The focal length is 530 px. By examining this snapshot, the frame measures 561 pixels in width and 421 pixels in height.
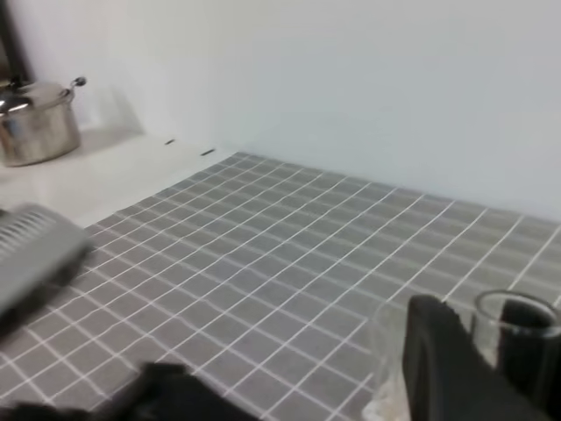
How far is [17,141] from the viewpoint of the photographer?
1190 millimetres

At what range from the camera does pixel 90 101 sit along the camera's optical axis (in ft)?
4.596

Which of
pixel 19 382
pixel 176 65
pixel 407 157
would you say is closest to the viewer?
pixel 19 382

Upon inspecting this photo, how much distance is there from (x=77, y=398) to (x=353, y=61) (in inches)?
22.50

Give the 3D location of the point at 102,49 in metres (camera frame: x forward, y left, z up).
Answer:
(1.246, 0.389, 0.408)

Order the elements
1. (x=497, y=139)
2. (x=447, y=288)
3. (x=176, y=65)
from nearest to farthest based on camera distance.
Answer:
1. (x=447, y=288)
2. (x=497, y=139)
3. (x=176, y=65)

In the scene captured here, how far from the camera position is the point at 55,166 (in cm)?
116.3

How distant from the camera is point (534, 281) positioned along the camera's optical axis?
0.585 m

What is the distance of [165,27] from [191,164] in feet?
0.889

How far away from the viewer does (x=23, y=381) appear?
1.783 ft

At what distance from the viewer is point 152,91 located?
3.865ft

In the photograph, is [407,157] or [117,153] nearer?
[407,157]

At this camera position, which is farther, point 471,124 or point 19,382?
point 471,124

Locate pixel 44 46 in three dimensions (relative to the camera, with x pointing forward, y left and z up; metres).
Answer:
(1.449, 0.611, 0.484)

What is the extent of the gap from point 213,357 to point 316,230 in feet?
0.885

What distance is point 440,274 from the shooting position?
61.8cm

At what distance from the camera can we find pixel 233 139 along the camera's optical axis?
1057 mm

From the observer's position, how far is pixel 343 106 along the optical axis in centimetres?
83.1

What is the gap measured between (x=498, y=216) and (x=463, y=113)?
145mm

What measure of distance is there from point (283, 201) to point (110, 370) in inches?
15.49

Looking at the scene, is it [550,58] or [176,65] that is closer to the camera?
[550,58]

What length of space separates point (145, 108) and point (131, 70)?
0.284ft

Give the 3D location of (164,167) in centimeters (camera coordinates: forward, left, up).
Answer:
(106.0, 21.1, 11.6)
